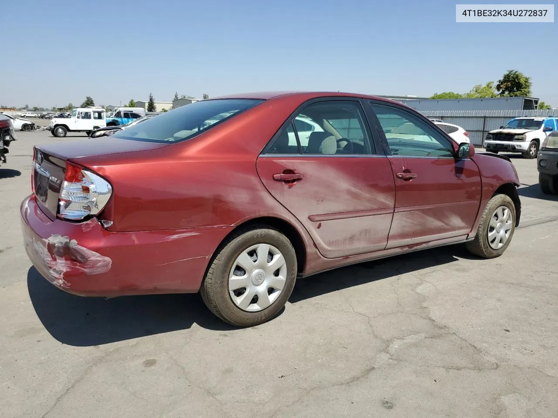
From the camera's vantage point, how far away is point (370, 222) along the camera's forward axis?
3566 millimetres

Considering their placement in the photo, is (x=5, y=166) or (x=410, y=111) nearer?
(x=410, y=111)

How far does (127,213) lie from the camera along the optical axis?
2.53m

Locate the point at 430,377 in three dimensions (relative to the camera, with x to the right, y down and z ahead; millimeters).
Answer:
(883, 984, 2625)

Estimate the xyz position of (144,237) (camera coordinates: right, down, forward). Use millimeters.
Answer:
(-776, 165, 2600)

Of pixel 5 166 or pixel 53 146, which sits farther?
pixel 5 166

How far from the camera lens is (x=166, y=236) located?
2658mm

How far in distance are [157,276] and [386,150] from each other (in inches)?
82.8

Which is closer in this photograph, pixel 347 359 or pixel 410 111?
pixel 347 359

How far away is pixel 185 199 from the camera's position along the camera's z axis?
2672mm

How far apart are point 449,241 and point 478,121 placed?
25.8 metres

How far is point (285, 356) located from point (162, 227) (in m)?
1.10

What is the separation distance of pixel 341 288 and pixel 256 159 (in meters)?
1.59

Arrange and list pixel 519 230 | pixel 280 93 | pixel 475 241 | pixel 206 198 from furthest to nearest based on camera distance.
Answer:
pixel 519 230 > pixel 475 241 > pixel 280 93 > pixel 206 198

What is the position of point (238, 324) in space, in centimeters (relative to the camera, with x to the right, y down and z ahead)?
(-28, 80, 309)

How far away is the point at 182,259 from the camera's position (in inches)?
108

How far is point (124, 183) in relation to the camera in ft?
8.27

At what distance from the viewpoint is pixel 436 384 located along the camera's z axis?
256 cm

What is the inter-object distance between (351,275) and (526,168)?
1312cm

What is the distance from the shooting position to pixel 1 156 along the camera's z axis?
9781 millimetres

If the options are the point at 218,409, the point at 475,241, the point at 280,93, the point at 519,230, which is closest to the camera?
the point at 218,409

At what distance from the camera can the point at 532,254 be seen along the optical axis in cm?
514

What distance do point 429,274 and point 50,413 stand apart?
3.42 m
